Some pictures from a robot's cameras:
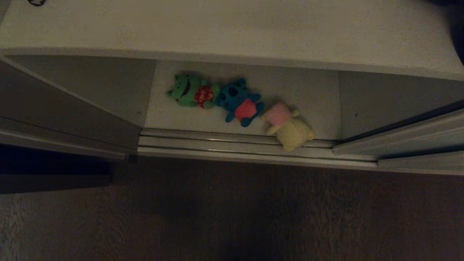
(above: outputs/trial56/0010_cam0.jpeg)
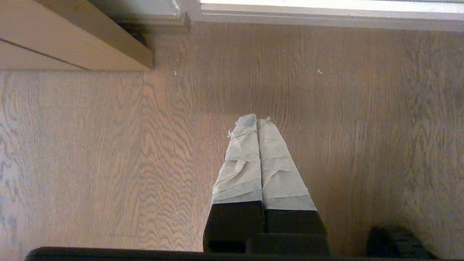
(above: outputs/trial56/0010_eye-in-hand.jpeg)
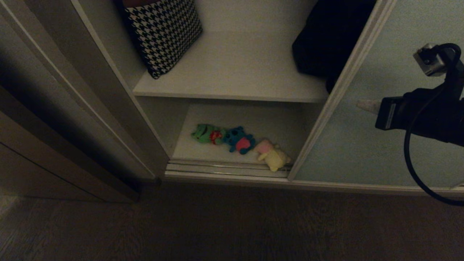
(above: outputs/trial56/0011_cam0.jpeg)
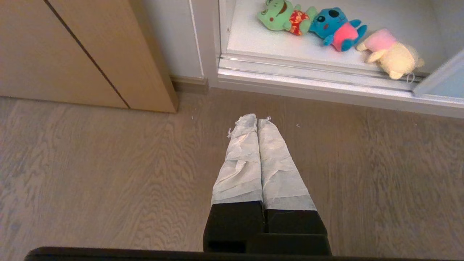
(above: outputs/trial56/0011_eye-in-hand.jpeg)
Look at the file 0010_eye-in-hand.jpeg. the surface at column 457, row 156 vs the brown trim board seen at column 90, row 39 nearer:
The brown trim board seen at column 90, row 39
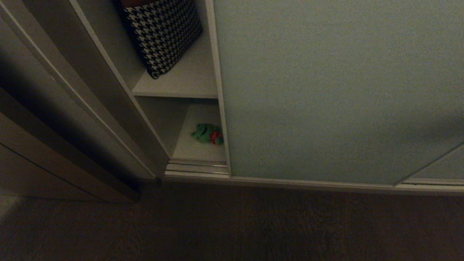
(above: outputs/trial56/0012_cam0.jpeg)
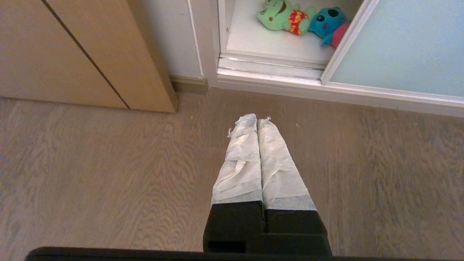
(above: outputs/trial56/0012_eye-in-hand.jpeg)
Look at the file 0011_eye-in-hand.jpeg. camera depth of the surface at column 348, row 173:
29.9 in
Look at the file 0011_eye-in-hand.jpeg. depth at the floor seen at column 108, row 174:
29.3 in
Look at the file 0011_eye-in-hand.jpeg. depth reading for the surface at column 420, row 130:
32.6 in
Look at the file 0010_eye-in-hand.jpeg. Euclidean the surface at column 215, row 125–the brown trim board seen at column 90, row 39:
13.0 in
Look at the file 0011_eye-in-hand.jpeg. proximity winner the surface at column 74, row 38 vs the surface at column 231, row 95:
The surface at column 74, row 38
